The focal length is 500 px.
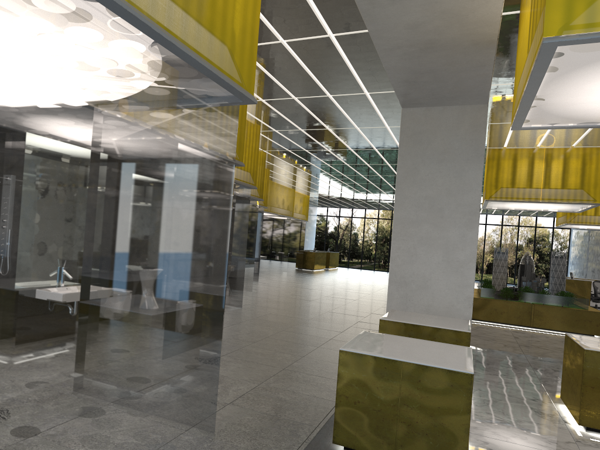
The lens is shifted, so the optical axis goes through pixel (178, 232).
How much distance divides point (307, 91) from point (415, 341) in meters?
7.47

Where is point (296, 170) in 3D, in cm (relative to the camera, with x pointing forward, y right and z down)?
(2562, 604, -320)

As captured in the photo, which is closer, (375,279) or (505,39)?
(505,39)

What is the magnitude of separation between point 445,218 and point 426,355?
5915 millimetres

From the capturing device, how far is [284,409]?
267 inches

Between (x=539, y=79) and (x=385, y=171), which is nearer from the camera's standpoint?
(x=539, y=79)

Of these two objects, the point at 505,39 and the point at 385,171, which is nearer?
the point at 505,39

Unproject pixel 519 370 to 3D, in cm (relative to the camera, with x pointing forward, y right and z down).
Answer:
(1033, 704, 284)

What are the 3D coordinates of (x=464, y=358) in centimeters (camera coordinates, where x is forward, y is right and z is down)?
(550, 314, 139)

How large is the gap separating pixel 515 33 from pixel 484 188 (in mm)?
12276

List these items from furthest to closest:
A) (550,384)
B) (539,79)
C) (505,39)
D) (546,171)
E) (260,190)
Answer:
1. (260,190)
2. (546,171)
3. (550,384)
4. (505,39)
5. (539,79)

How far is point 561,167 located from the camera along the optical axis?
51.9 ft

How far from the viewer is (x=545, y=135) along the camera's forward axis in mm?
14664

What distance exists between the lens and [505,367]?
34.3ft

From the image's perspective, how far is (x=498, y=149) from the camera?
16.7 m

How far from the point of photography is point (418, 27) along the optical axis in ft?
22.6

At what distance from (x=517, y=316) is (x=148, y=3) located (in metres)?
17.6

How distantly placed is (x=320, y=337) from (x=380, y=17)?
25.3 ft

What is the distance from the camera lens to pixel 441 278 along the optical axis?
10408 millimetres

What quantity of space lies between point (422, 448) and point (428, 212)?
6701 mm

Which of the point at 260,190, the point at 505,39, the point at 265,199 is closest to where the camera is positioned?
the point at 505,39

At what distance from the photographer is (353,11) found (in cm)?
771

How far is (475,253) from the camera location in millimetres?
10123
